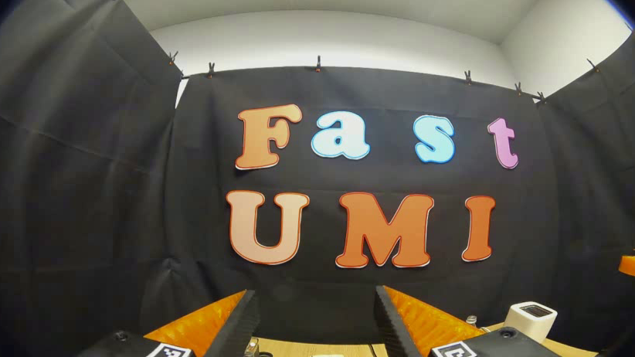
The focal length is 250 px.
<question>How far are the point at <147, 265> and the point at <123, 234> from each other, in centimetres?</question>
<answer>16.9cm.</answer>
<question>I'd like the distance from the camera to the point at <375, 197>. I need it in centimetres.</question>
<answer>84.3cm.</answer>
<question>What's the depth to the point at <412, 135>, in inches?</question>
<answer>34.5in.</answer>
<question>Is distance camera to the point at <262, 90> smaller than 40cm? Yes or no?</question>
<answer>No.</answer>
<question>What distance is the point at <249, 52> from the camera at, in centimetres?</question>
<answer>164.1cm.</answer>
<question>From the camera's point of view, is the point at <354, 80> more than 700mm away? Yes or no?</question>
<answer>Yes.</answer>
